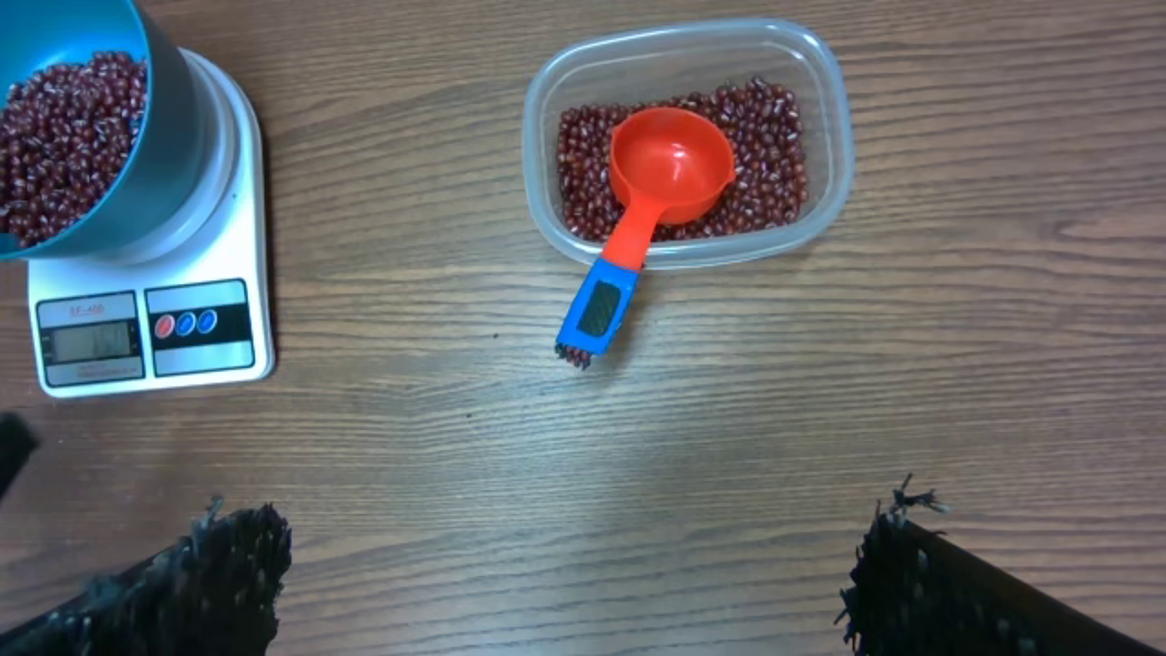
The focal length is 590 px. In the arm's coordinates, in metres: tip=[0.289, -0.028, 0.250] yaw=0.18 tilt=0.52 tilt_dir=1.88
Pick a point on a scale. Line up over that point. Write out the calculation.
Scale: at (152, 316)
Where the gripper would land: (612, 420)
Error right in the picture ≈ -0.286 m
Error up in the picture ≈ 0.062 m
Picture right, in the arm's axes = (cos(yaw), sin(yaw)) = (cos(0.18), sin(0.18)) = (0.984, 0.179)
Picture up, in the arm's axes = (-sin(yaw), cos(yaw)) = (-0.179, 0.984)
Move = error right × picture right + error up × picture up = -0.286 × (0.984, 0.179) + 0.062 × (-0.179, 0.984) = (-0.293, 0.010) m
Goal = tip + move = (0.289, -0.028) + (-0.293, 0.010) = (-0.004, -0.018) m
Distance to move = √((-0.293)² + 0.010²) = 0.293 m
Lined up to begin with (within 0.02 m)? 0.293 ≥ 0.02, so no
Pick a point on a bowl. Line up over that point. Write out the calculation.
Bowl: at (649, 64)
Where the gripper would land: (612, 420)
Error right in the picture ≈ 0.021 m
Error up in the picture ≈ 0.189 m
Picture right, in the arm's axes = (cos(yaw), sin(yaw)) = (cos(0.18), sin(0.18)) = (0.984, 0.179)
Picture up, in the arm's axes = (-sin(yaw), cos(yaw)) = (-0.179, 0.984)
Move = error right × picture right + error up × picture up = 0.021 × (0.984, 0.179) + 0.189 × (-0.179, 0.984) = (-0.013, 0.190) m
Goal = tip + move = (0.289, -0.028) + (-0.013, 0.190) = (0.276, 0.162) m
Distance to move = √((-0.013)² + 0.190²) = 0.190 m
Lined up to begin with (within 0.02 m)? 0.190 ≥ 0.02, so no
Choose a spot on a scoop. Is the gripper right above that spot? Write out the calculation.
Scoop: at (669, 146)
Where the gripper would land: (612, 420)
Error right in the picture ≈ 0.033 m
Error up in the picture ≈ 0.155 m
Picture right, in the arm's axes = (cos(yaw), sin(yaw)) = (cos(0.18), sin(0.18)) = (0.984, 0.179)
Picture up, in the arm's axes = (-sin(yaw), cos(yaw)) = (-0.179, 0.984)
Move = error right × picture right + error up × picture up = 0.033 × (0.984, 0.179) + 0.155 × (-0.179, 0.984) = (0.005, 0.158) m
Goal = tip + move = (0.289, -0.028) + (0.005, 0.158) = (0.294, 0.130) m
Distance to move = √(0.005² + 0.158²) = 0.158 m
Lined up (within 0.02 m)? 0.158 ≥ 0.02, so no
